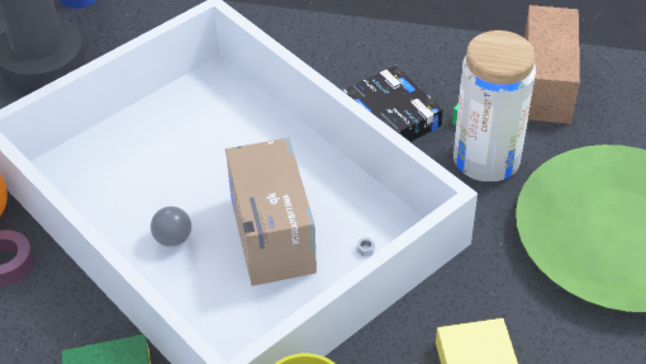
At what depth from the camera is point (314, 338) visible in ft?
3.093

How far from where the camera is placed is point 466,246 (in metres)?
1.057

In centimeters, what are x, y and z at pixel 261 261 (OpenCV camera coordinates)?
(-5.7, 7.4, 100.3)

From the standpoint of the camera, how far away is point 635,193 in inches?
43.14

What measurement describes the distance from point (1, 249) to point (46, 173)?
0.105 meters

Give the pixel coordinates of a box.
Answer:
[554, 62]

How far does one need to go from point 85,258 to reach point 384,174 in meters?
0.306

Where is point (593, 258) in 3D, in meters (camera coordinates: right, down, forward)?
(0.264, 0.074, 1.040)

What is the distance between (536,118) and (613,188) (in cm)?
12.3

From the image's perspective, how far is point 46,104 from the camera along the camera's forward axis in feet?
3.652

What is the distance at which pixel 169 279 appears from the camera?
3.396ft

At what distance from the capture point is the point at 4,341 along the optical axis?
0.995m

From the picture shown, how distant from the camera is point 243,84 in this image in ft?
3.996

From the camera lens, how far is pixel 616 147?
111.3cm
